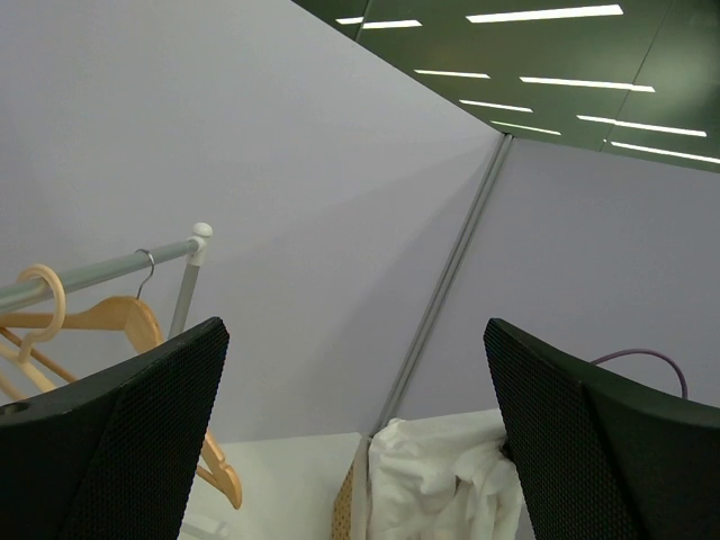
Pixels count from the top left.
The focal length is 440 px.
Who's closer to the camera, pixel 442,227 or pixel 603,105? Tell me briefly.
For pixel 442,227 versus pixel 603,105, closer to the camera is pixel 442,227.
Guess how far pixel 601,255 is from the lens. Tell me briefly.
The distance from the camera to pixel 601,255 is 0.94 m.
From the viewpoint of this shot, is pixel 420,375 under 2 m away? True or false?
true
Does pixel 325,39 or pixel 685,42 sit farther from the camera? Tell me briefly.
Of pixel 325,39 and pixel 685,42, the one with the larger depth is pixel 685,42.
